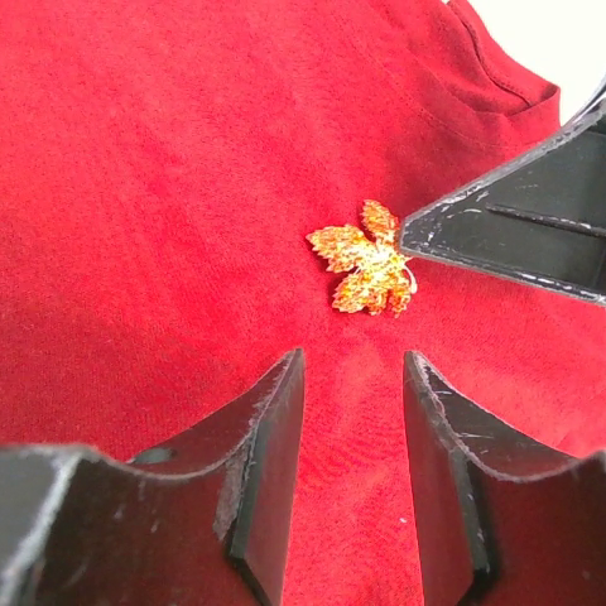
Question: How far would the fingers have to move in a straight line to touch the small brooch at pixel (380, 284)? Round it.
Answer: 6cm.

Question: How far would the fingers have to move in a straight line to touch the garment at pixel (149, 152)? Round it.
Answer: 10cm.

